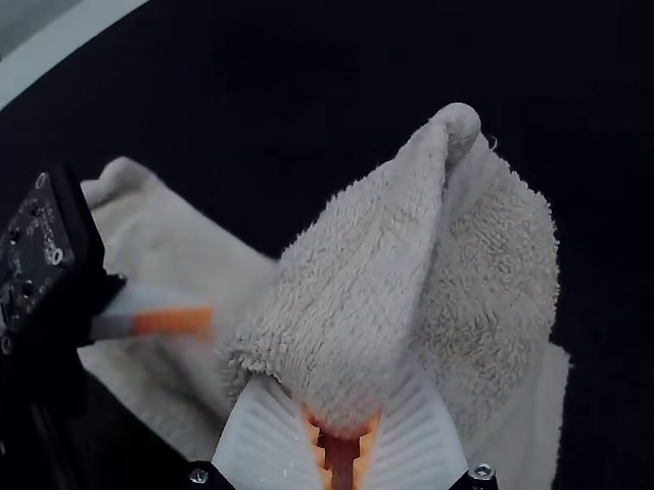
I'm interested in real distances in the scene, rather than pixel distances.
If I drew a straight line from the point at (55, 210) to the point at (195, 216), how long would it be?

176 mm

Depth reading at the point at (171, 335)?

240 mm

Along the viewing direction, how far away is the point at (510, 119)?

332 mm

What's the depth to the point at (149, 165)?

351 mm

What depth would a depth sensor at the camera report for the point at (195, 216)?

285 mm

